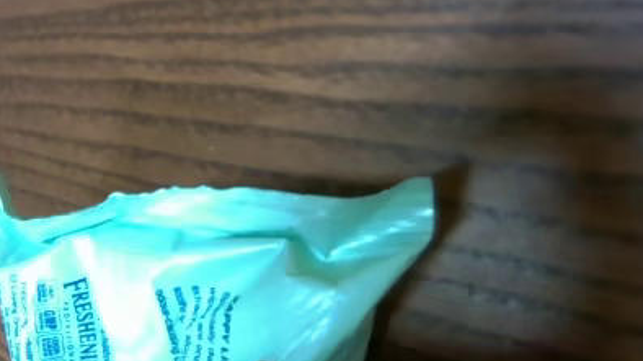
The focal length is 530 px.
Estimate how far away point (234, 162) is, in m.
0.11
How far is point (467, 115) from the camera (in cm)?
8.6
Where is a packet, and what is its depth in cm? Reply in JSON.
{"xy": [196, 289], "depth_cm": 7.9}
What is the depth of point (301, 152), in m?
0.10
